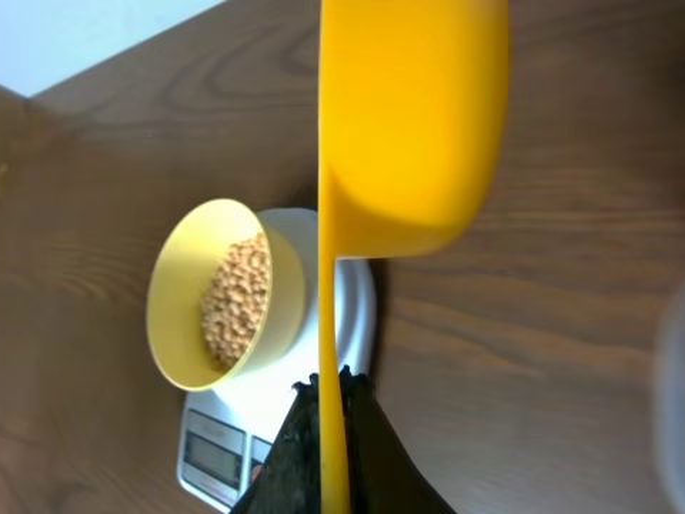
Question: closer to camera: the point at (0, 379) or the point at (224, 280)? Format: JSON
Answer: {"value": "point at (224, 280)"}

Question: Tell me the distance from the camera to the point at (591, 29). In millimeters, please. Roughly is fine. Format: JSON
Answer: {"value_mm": 270}

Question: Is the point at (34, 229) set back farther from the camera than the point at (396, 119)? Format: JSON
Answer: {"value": true}

